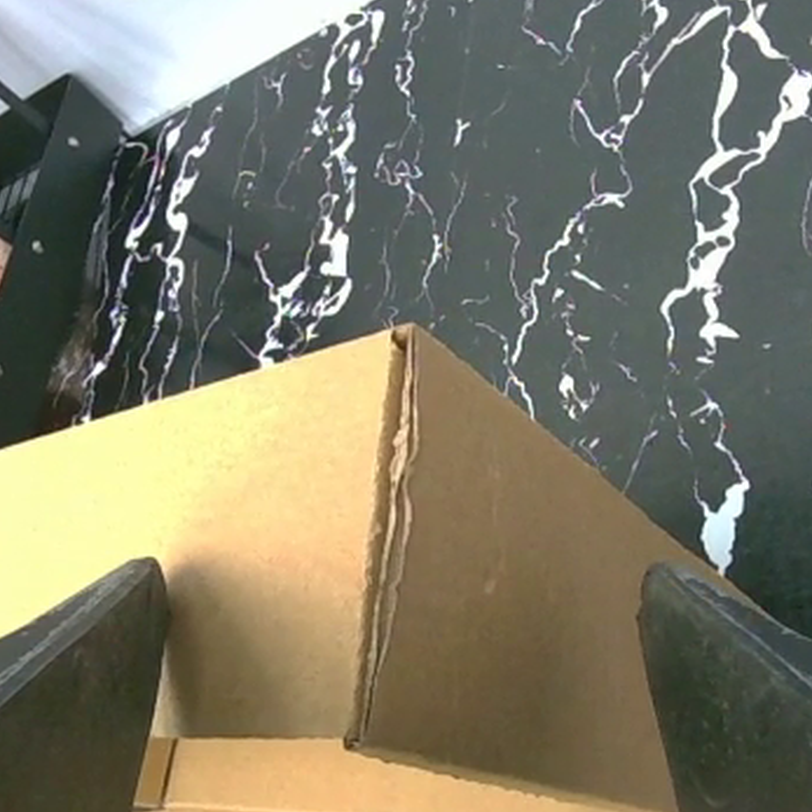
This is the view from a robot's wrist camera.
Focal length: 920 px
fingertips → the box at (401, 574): 2.4 centimetres
